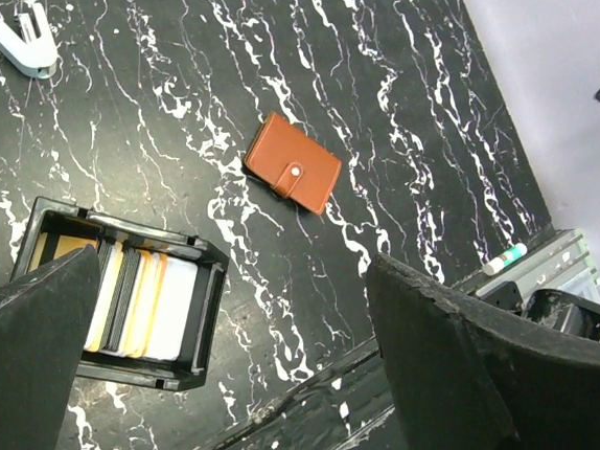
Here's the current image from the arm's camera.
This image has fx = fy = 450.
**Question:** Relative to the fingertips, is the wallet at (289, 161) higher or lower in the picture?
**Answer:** Higher

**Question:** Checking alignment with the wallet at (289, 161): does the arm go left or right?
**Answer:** Right

